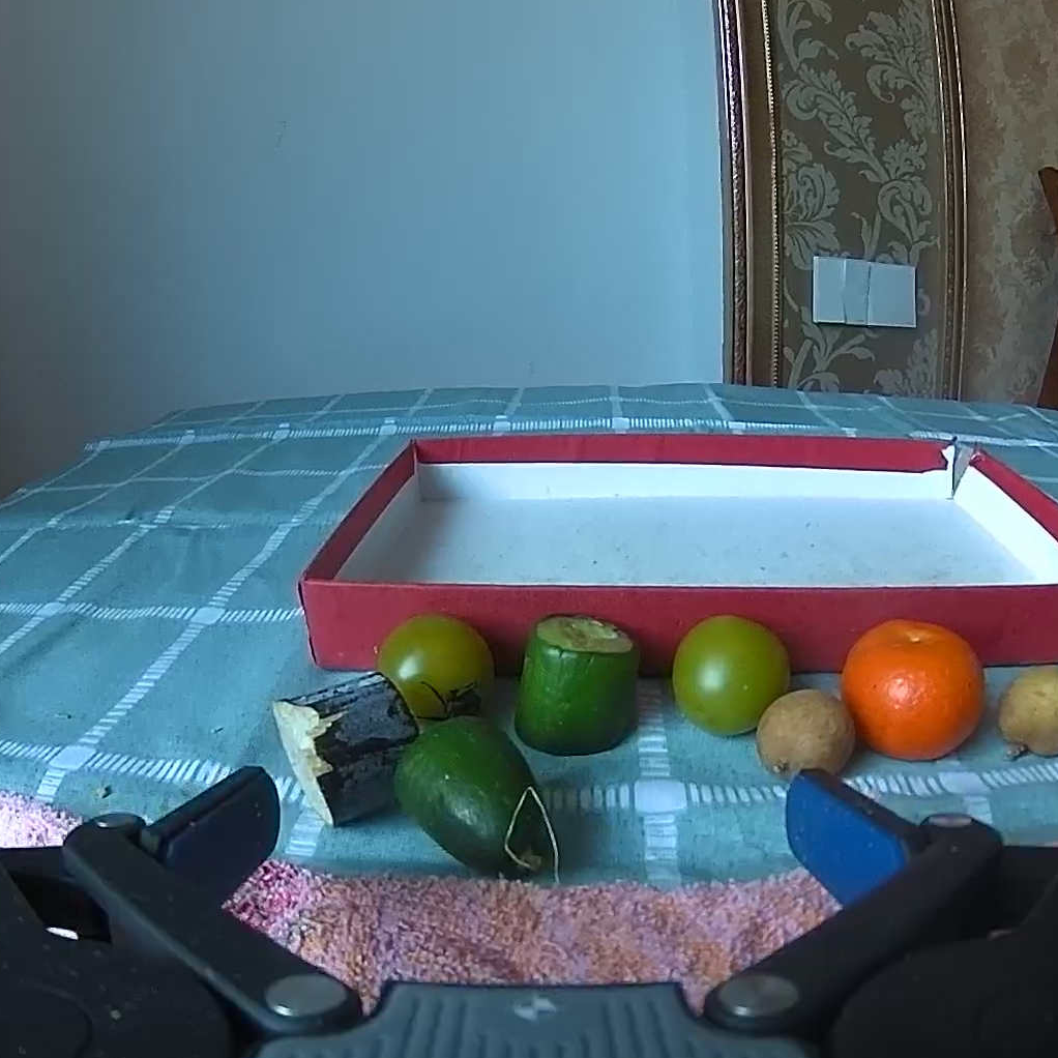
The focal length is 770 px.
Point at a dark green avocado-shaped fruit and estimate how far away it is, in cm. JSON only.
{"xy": [476, 796], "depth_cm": 16.3}
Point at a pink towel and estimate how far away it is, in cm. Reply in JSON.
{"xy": [516, 926], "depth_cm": 13.6}
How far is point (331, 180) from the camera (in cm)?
80.3
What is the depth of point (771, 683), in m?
0.20
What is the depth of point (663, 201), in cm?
85.7
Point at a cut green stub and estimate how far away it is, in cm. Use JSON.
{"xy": [578, 684], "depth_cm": 20.8}
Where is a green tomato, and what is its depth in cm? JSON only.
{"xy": [435, 656], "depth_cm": 21.6}
